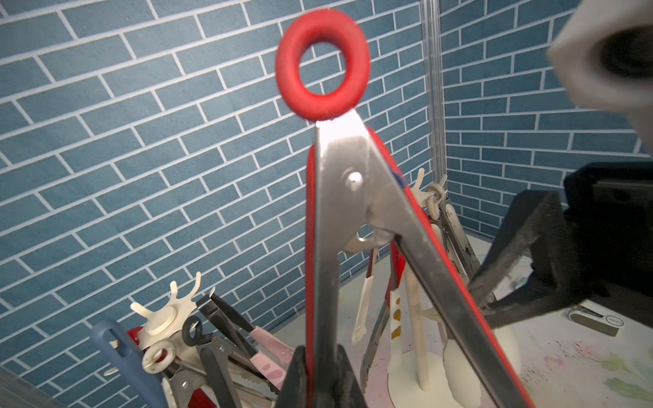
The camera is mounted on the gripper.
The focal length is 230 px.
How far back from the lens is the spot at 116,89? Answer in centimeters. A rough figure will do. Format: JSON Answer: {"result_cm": 40}
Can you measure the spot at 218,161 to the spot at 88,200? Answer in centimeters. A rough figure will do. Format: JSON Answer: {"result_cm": 24}
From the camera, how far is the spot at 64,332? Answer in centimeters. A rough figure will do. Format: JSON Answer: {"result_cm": 47}
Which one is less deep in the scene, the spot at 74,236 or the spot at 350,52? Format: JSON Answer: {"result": "spot at 350,52"}
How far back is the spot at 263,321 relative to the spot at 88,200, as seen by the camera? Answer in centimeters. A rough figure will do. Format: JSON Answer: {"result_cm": 25}
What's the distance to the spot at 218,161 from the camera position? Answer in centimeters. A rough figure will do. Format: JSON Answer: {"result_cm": 51}
